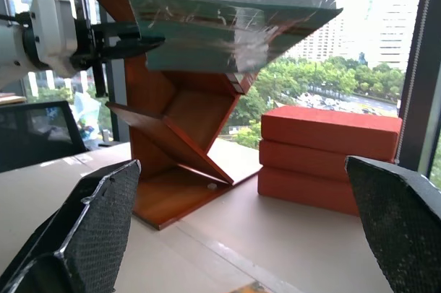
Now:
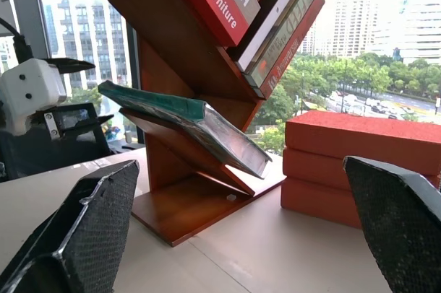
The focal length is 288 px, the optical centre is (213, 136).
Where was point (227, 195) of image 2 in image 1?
[208, 184]
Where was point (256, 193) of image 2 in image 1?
[234, 181]
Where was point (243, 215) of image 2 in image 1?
[223, 202]
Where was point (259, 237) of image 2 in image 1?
[239, 220]
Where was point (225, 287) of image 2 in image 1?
[210, 262]
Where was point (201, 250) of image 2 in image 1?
[186, 232]
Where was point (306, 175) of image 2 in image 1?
[280, 164]
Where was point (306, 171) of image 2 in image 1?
[280, 160]
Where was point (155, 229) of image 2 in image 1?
[142, 215]
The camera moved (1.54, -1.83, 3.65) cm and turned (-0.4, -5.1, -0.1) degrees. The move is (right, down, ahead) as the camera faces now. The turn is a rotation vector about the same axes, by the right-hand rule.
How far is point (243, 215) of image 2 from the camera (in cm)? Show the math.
In image 1: (223, 202)
Lens distortion: small
With the camera's turn undone = (223, 202) rotated by (0.4, 5.1, 0.1) degrees = (249, 200)
Parallax in y = 200 − 215 = -15 px
Pixels from centre = 200 − 136 = 64 px
Depth = (focal length × move down − pixels from centre × move ahead) ÷ parallax = (288 × (-1.83) − 64 × 3.65) ÷ (-15) = (-527.04 − 233.6) ÷ (-15) = -760.64 ÷ (-15) = 50.7 cm
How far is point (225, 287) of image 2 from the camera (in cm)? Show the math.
In image 1: (210, 262)
Lens distortion: small
With the camera's turn undone = (210, 262) rotated by (0.4, 5.1, 0.1) degrees = (235, 260)
Parallax in y = 260 − 287 = -27 px
Pixels from centre = 260 − 136 = 124 px
Depth = (focal length × move down − pixels from centre × move ahead) ÷ parallax = (288 × (-1.83) − 124 × 3.65) ÷ (-27) = (-527.04 − 452.6) ÷ (-27) = -979.64 ÷ (-27) = 36.3 cm
